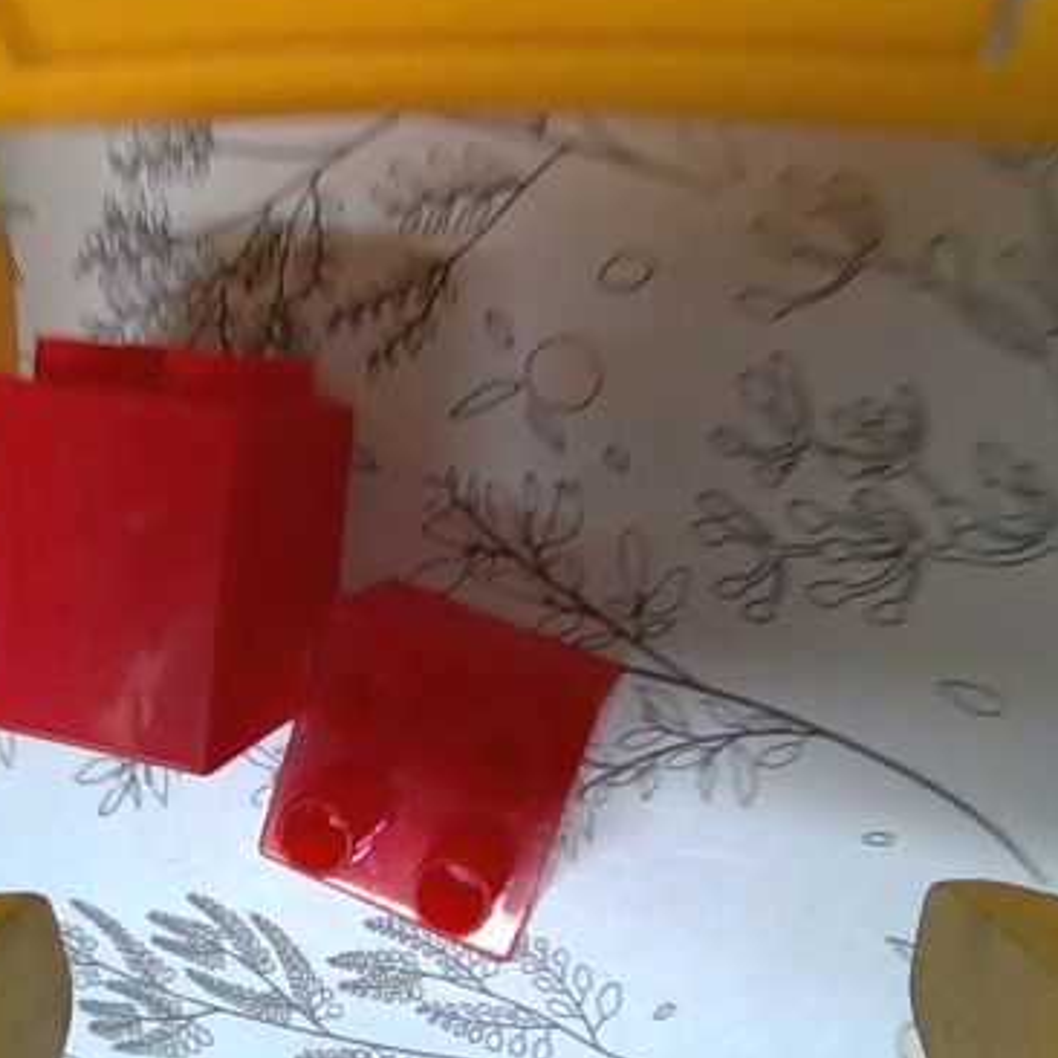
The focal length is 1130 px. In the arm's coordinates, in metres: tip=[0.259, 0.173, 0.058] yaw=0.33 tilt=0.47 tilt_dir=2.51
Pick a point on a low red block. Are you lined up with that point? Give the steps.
Low red block: at (440, 750)
Going straight down, the gripper lands at: (558, 833)
Error right in the image ≈ -0.012 m
Error up in the image ≈ 0.008 m
Image right, in the arm's axes = (cos(yaw), sin(yaw)) = (cos(0.33), sin(0.33)) = (0.946, 0.324)
Image up, in the arm's axes = (-sin(yaw), cos(yaw)) = (-0.324, 0.946)
Move = error right * image right + error up * image up = -0.012 * (0.946, 0.324) + 0.008 * (-0.324, 0.946) = (-0.014, 0.004) m
Goal = tip + move = (0.259, 0.173) + (-0.014, 0.004) = (0.245, 0.177) m
Length of the move = sqrt((-0.014)^2 + 0.004^2) = 0.015 m
Lined up (within 0.02 m)? 0.015 < 0.02, so yes
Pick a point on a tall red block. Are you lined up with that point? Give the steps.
Tall red block: at (145, 568)
Going straight down, the gripper lands at: (558, 833)
Error right in the image ≈ -0.039 m
Error up in the image ≈ 0.029 m
Image right, in the arm's axes = (cos(yaw), sin(yaw)) = (cos(0.33), sin(0.33)) = (0.946, 0.324)
Image up, in the arm's axes = (-sin(yaw), cos(yaw)) = (-0.324, 0.946)
Move = error right * image right + error up * image up = -0.039 * (0.946, 0.324) + 0.029 * (-0.324, 0.946) = (-0.046, 0.015) m
Goal = tip + move = (0.259, 0.173) + (-0.046, 0.015) = (0.213, 0.188) m
Length of the move = sqrt((-0.046)^2 + 0.015^2) = 0.048 m
Lined up (within 0.02 m)? 0.048 >= 0.02, so no
